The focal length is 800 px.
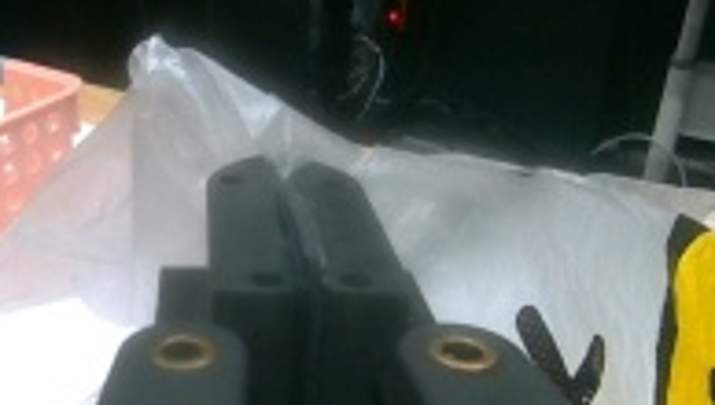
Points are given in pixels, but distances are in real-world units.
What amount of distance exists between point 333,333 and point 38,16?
152.8 centimetres

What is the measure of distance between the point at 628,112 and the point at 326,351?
1731mm

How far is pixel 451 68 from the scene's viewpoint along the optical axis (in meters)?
2.001

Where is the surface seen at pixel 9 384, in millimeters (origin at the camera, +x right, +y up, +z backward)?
(-139, -74, -303)

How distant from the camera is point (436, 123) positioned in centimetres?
201.5

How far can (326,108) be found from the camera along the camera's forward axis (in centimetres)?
197.2

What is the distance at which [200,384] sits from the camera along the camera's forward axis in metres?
0.067

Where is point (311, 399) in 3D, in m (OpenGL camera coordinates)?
(-0.005, -0.021, -0.084)

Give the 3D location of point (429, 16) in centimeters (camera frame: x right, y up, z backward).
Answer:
(16.4, 45.1, -200.3)

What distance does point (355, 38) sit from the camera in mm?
2005

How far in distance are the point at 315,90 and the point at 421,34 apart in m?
0.315

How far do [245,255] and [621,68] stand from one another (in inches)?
67.65

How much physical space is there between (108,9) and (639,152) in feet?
3.586

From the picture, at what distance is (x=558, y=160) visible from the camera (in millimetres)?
1880

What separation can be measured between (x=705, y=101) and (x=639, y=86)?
4.81 inches

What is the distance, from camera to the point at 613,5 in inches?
66.56

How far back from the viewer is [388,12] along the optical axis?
204.9 cm

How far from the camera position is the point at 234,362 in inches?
2.79
